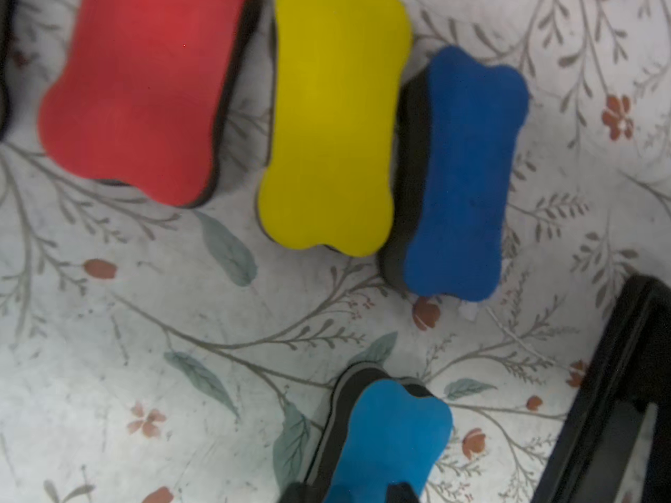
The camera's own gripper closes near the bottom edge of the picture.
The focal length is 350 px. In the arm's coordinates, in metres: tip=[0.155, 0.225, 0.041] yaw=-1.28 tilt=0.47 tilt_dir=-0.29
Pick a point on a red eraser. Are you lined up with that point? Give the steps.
Red eraser: at (133, 106)
Spot straight below the gripper: (340, 468)
Offset right in the image ≈ -0.052 m
Offset up in the image ≈ 0.094 m
Image right, in the arm's axes = (cos(yaw), sin(yaw)) = (cos(-1.28), sin(-1.28)) = (0.287, -0.958)
Image up, in the arm's axes = (-sin(yaw), cos(yaw)) = (0.958, 0.287)
Move = offset right × image right + offset up × image up = -0.052 × (0.287, -0.958) + 0.094 × (0.958, 0.287) = (0.075, 0.077) m
Target = tip + move = (0.155, 0.225) + (0.075, 0.077) = (0.230, 0.302) m
Length of the move = √(0.075² + 0.077²) = 0.107 m
Lined up (within 0.02 m)? 0.107 ≥ 0.02, so no
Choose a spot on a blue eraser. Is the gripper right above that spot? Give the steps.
Blue eraser: at (463, 104)
Spot straight below the gripper: (340, 468)
Offset right in the image ≈ 0.037 m
Offset up in the image ≈ 0.105 m
Image right, in the arm's axes = (cos(yaw), sin(yaw)) = (cos(-1.28), sin(-1.28)) = (0.287, -0.958)
Image up, in the arm's axes = (-sin(yaw), cos(yaw)) = (0.958, 0.287)
Move = offset right × image right + offset up × image up = 0.037 × (0.287, -0.958) + 0.105 × (0.958, 0.287) = (0.111, -0.005) m
Target = tip + move = (0.155, 0.225) + (0.111, -0.005) = (0.266, 0.220) m
Length of the move = √(0.111² + (-0.005)²) = 0.111 m
Lined up (within 0.02 m)? 0.111 ≥ 0.02, so no
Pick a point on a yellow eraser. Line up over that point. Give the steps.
Yellow eraser: at (344, 34)
Spot straight below the gripper: (340, 468)
Offset right in the image ≈ 0.000 m
Offset up in the image ≈ 0.118 m
Image right, in the arm's axes = (cos(yaw), sin(yaw)) = (cos(-1.28), sin(-1.28)) = (0.287, -0.958)
Image up, in the arm's axes = (-sin(yaw), cos(yaw)) = (0.958, 0.287)
Move = offset right × image right + offset up × image up = 0.000 × (0.287, -0.958) + 0.118 × (0.958, 0.287) = (0.113, 0.034) m
Target = tip + move = (0.155, 0.225) + (0.113, 0.034) = (0.268, 0.259) m
Length of the move = √(0.113² + 0.034²) = 0.118 m
Lined up to begin with (within 0.02 m)? 0.118 ≥ 0.02, so no
